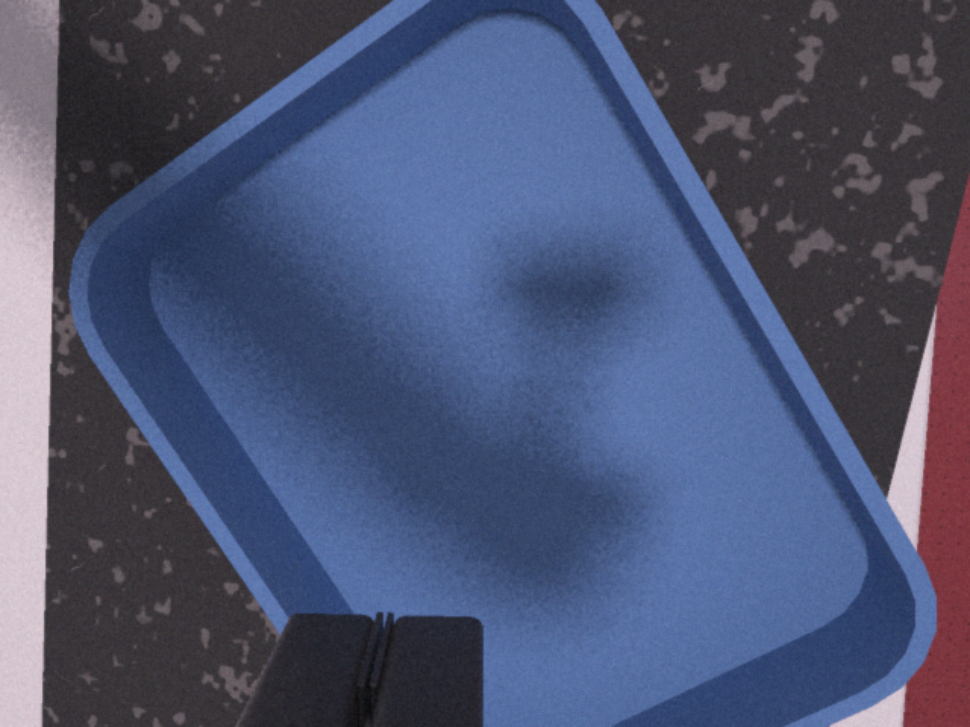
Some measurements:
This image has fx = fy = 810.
Prompt: Before grasping the tray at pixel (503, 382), does the gripper need to go left? Write 1 for yes and 0 for no.
Response: 0

Prompt: How far off is the spot at pixel (323, 6) from the fingertips in each gripper direction?
Response: left by 42 mm / up by 139 mm / forward by 185 mm

Prompt: Straight-line distance, gripper fingertips to the spot at pixel (220, 358)?
Response: 207 mm

Prompt: by how far is the tray above or below the gripper axis in the wrist cam image
Response: up by 8 mm

Prompt: Along the approach vector, what's the offset from the TCP to the tray?
Response: 178 mm

Prompt: Along the gripper's pointing direction, would the spot at pixel (526, 352) lie beyond a 260 mm advance? Write 1 for yes and 0 for no.
Response: 0

